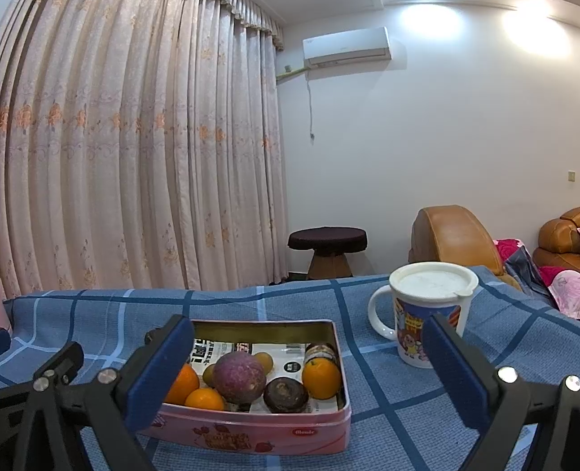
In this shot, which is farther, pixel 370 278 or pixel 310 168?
pixel 310 168

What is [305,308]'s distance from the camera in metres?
0.35

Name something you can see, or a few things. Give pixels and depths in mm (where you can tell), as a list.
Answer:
- tin [270,430]: 157 mm
- mug [427,313]

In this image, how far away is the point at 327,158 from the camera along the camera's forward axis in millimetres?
2482

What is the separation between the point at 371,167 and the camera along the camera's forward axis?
91.81 inches

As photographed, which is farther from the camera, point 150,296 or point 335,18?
point 335,18

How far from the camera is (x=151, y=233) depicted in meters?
1.34

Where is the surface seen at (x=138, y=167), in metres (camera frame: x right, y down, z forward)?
(-0.779, -0.348, 1.223)

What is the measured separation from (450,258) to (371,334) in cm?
86.4

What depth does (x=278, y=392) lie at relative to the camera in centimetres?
21.1

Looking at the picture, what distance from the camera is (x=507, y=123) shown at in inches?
66.47

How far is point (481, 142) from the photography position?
6.054 ft

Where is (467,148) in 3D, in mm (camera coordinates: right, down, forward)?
(1507, -757, 1921)

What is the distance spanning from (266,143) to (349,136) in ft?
2.48

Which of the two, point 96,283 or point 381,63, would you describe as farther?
point 381,63

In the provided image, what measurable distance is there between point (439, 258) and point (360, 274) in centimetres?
155.6

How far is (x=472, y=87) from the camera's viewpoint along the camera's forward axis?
1.76m

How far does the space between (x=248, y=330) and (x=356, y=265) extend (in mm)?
2345
